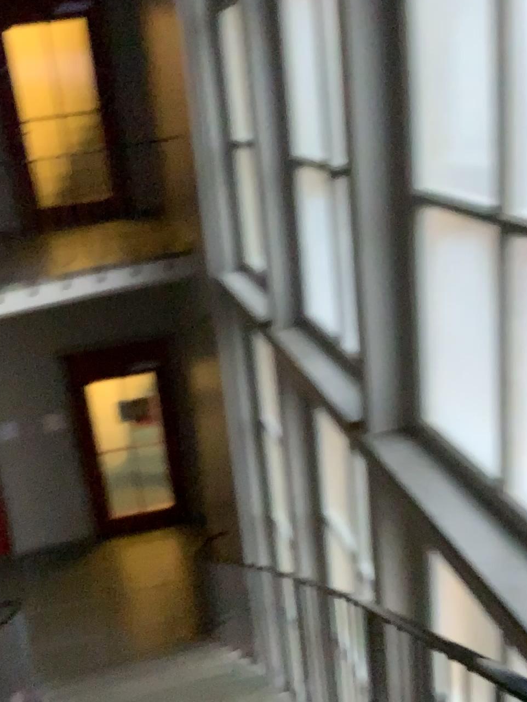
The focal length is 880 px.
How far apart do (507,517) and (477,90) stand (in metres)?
1.33

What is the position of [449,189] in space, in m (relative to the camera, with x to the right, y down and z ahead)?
(0.62, -0.54, 3.05)

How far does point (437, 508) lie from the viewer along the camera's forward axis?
2.79 m

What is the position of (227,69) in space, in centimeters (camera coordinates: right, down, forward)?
(-19, -147, 473)

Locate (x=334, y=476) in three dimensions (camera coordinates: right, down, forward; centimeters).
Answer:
(30, 54, 375)

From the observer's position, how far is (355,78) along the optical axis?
10.1ft

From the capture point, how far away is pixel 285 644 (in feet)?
15.8

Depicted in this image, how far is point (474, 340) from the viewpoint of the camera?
2.65 m

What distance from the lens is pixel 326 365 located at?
13.0 ft

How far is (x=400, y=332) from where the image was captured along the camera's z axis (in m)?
3.22

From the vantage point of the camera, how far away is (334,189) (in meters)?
4.47

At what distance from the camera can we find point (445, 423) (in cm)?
317

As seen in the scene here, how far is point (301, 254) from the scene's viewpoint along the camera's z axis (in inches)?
190
